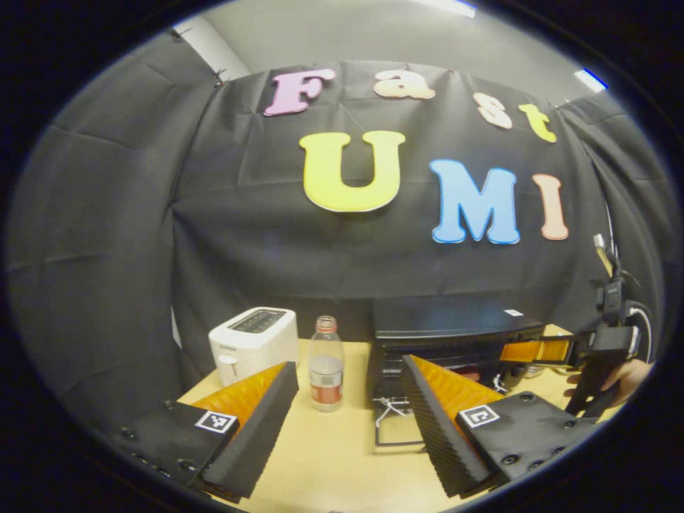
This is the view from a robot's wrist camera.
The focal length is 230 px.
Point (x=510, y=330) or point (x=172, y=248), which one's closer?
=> Point (x=510, y=330)
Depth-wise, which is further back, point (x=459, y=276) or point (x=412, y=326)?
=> Point (x=459, y=276)
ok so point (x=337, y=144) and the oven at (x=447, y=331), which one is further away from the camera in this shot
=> Point (x=337, y=144)
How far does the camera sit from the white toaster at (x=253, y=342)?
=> 35.2 centimetres
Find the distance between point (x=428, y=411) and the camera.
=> 7.5 centimetres
